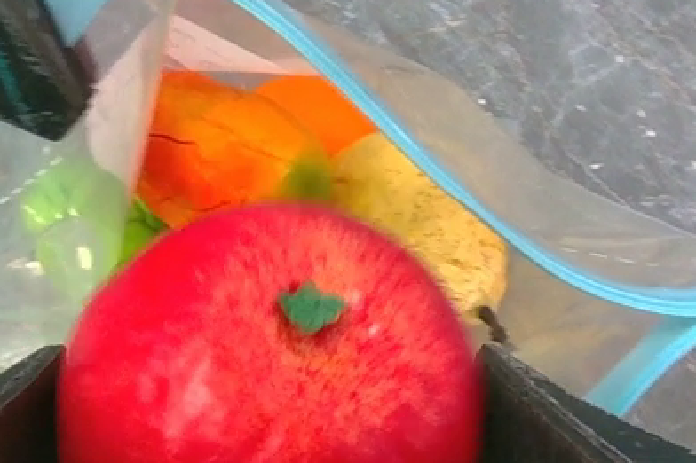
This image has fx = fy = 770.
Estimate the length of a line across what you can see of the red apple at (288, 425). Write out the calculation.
Real span ≈ 6.8 cm
Edges: (59, 425), (480, 425)
Span in the image = 480 − 59 = 421 px
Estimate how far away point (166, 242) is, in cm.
12.7
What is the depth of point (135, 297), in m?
0.121
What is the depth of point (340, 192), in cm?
24.4
